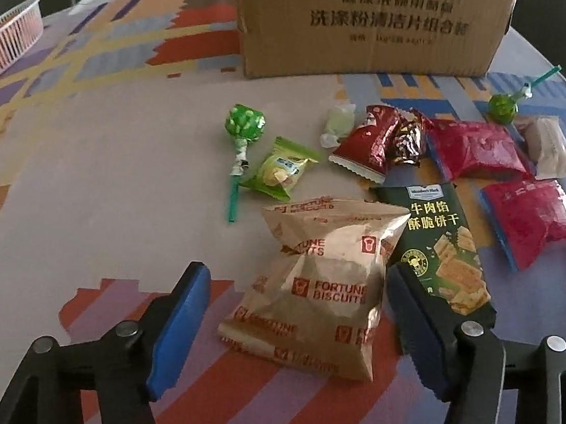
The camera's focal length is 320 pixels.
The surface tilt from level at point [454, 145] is 25 degrees.
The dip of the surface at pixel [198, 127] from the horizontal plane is 0 degrees.
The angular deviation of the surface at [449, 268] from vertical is 86 degrees.
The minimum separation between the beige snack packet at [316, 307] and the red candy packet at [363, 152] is 39 mm.
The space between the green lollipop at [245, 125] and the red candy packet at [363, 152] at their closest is 42 mm.
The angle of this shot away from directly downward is 33 degrees.
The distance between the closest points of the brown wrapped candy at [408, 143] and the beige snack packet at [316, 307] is 49 mm.
